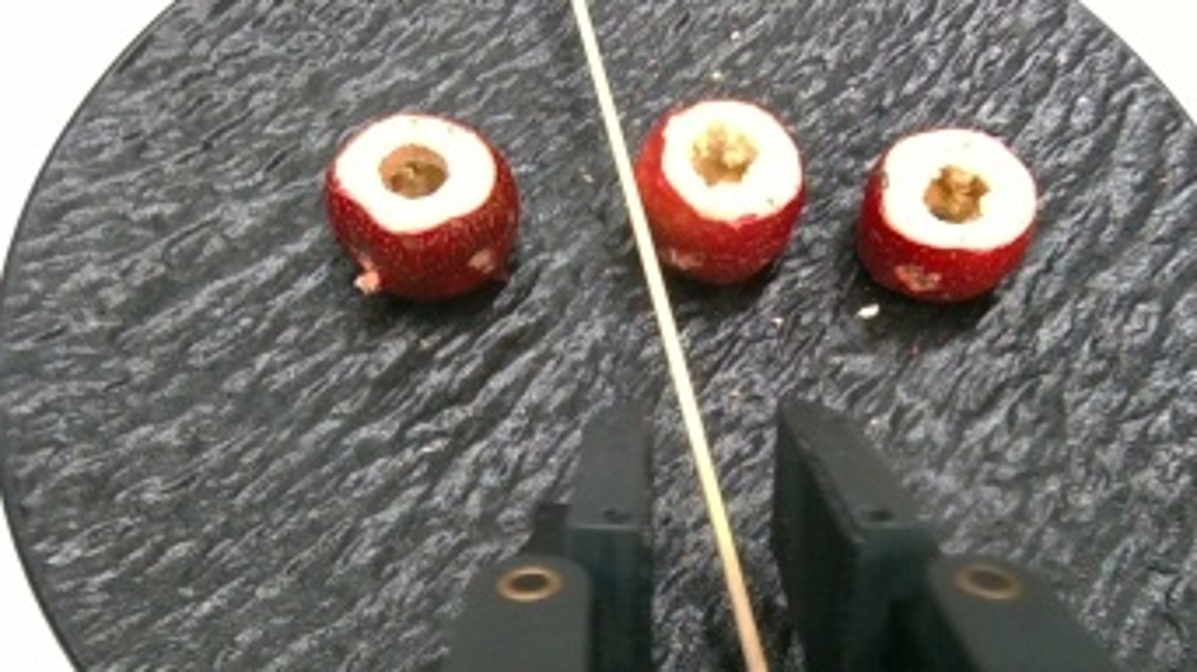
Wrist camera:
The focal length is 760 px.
Estimate the camera's range to the red fruit slice at (x=421, y=194).
A) 4.9 inches B) 9.9 inches
Answer: A
Estimate the camera's range to the black plate at (x=288, y=446).
A) 4.6 inches B) 2.3 inches
Answer: A
i wonder if the red fruit slice at (x=421, y=194) is wider than 0.6 inches
A) No B) Yes
Answer: B
